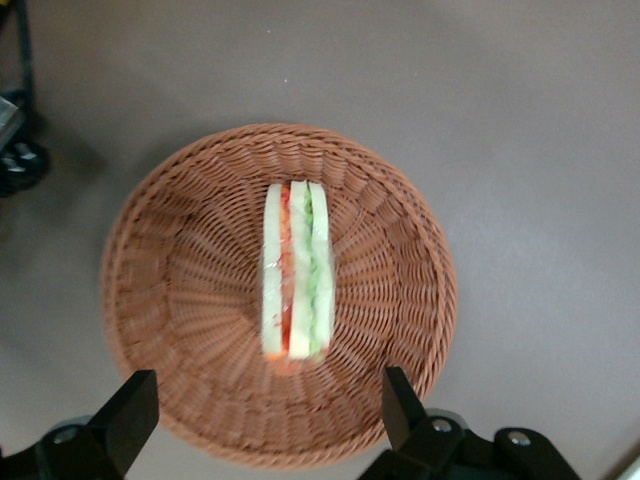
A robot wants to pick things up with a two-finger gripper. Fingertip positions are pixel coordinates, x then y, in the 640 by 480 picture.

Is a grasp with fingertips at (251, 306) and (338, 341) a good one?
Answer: Yes

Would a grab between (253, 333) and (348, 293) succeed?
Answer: Yes

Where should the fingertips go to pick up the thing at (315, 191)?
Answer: [[235, 316], [365, 309]]

